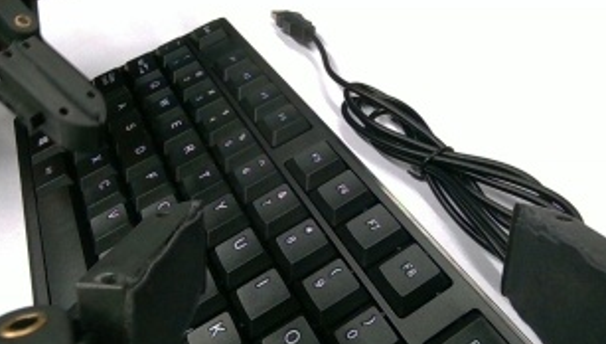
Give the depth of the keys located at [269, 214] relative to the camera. 15.1 cm.
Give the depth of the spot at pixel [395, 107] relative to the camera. 19.0 cm.
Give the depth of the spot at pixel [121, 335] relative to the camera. 6.3 cm.
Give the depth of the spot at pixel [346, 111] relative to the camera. 20.1 cm.
